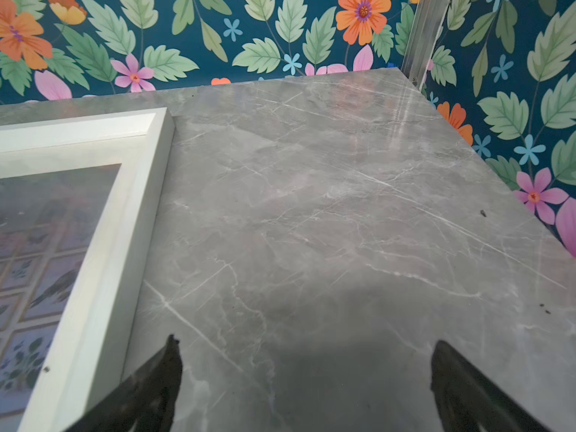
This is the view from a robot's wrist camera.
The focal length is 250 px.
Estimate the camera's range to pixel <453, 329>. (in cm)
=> The camera is 16.2 cm from pixel <453, 329>.
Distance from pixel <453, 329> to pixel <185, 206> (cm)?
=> About 23.5 cm.
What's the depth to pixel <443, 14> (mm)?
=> It's about 358 mm away.
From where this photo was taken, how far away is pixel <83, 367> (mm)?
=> Depth: 144 mm.
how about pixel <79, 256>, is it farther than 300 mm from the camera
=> No.
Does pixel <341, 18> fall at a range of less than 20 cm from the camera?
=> No.
